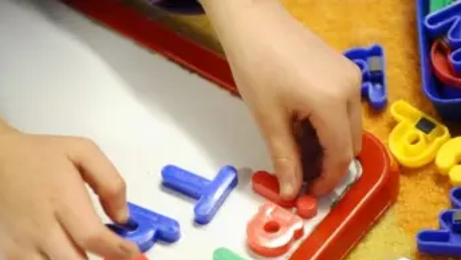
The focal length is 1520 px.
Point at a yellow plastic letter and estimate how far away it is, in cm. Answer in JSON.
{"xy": [414, 136], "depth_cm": 73.0}
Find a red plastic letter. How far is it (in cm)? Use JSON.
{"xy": [274, 231], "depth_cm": 69.5}
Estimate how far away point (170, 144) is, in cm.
73.9
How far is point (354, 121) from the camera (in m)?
0.69
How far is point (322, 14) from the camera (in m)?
0.80
